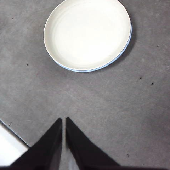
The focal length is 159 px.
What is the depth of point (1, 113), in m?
0.403
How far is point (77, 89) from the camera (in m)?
0.367
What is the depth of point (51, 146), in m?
0.081
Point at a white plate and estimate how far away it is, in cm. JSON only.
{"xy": [87, 33], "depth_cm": 40.1}
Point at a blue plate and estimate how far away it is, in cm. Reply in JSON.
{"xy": [125, 46], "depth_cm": 33.9}
